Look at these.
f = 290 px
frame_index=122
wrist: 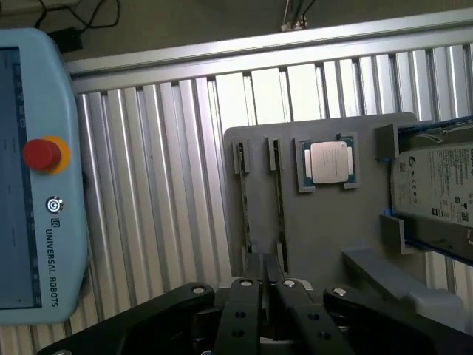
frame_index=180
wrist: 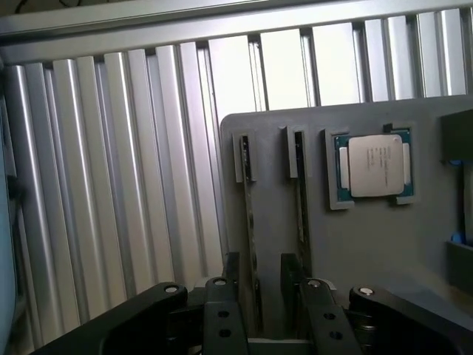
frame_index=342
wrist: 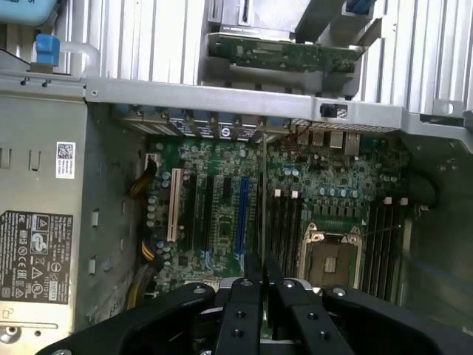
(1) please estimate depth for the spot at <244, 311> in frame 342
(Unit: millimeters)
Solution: 89 mm.
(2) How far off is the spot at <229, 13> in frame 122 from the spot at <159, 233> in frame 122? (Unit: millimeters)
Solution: 1102 mm.
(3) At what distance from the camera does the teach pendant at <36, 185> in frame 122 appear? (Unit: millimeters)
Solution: 285 mm.
